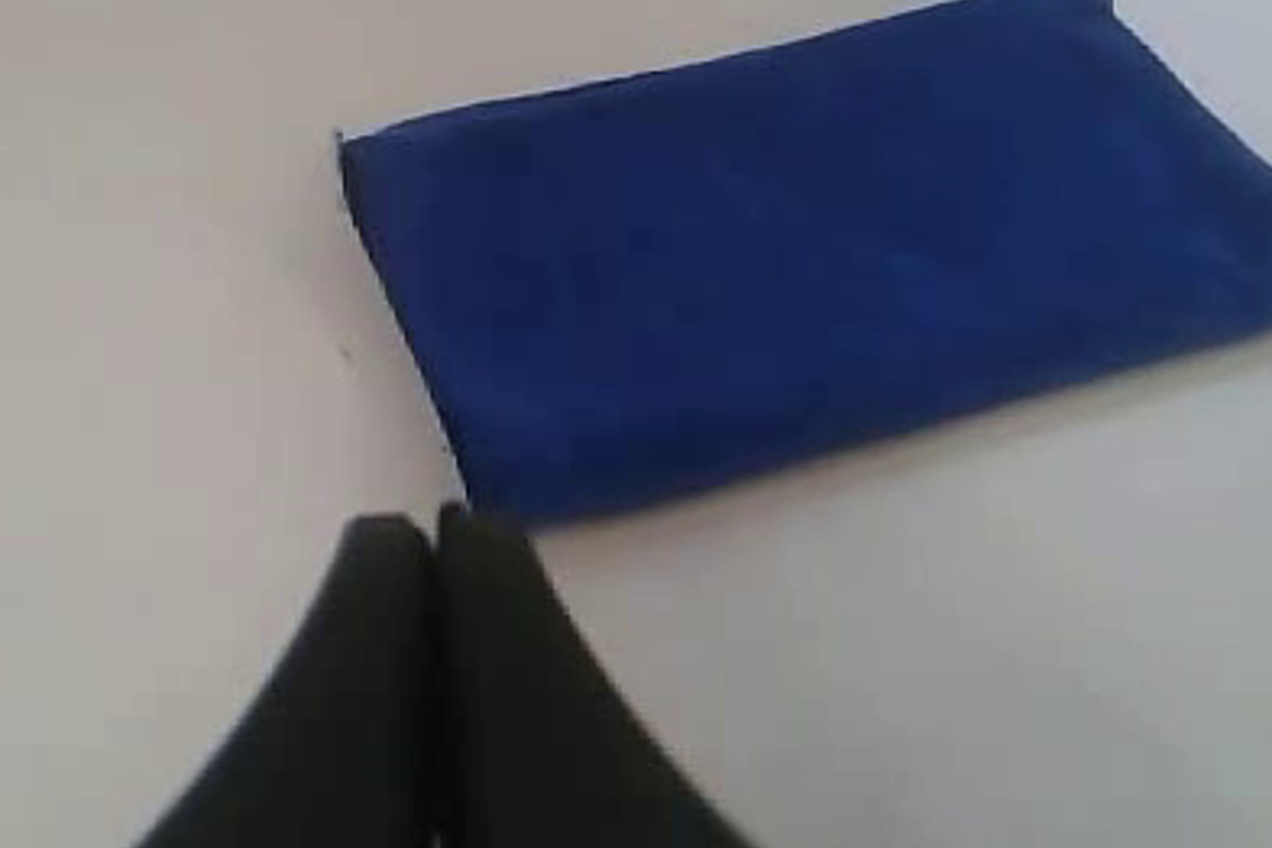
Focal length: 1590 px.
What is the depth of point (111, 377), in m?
0.489
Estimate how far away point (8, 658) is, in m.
0.417
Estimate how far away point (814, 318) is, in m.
0.480
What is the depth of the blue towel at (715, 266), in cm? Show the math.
Real size ≈ 28.5 cm
Edges: (409, 343), (1238, 135)
Size in pixels = √((1238 - 409)² + (343 - 135)²) = 855 px
Distance = focal length · real size / size in pixels = 1590 · 28.5 / 855 = 53.0 cm
